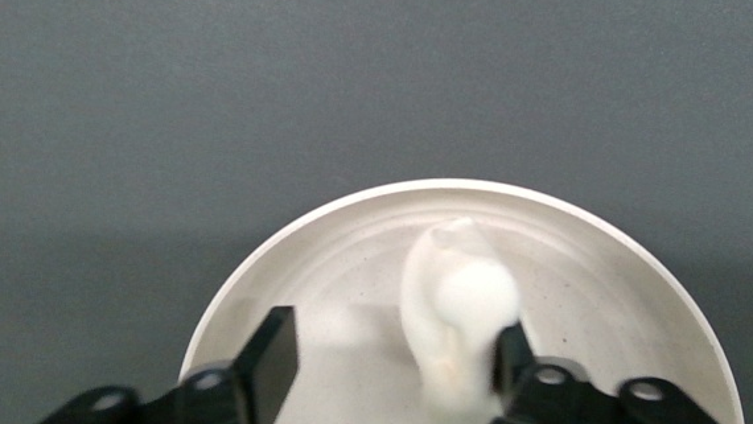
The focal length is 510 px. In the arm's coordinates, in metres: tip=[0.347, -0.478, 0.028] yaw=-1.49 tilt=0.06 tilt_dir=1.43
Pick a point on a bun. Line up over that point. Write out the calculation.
Bun: pixel (455, 332)
Going straight down, the gripper lands at: (404, 317)
Gap right in the picture ≈ 0.020 m
Gap up in the picture ≈ 0.012 m (as if seen from straight overhead; perspective puts the point's pixel below the landing spot)
Picture right, in the arm's axes = (cos(yaw), sin(yaw)) = (cos(-1.49), sin(-1.49)) = (0.081, -0.997)
Picture up, in the arm's axes = (-sin(yaw), cos(yaw)) = (0.997, 0.081)
Move = gap right × picture right + gap up × picture up = 0.020 × (0.081, -0.997) + 0.012 × (0.997, 0.081) = (0.014, -0.019) m
New position = tip + move = (0.347, -0.478) + (0.014, -0.019) = (0.361, -0.497) m
Distance to move = √(0.014² + (-0.019)²) = 0.024 m
Lined up before the move (within 0.02 m)? 0.024 ≥ 0.02, so no
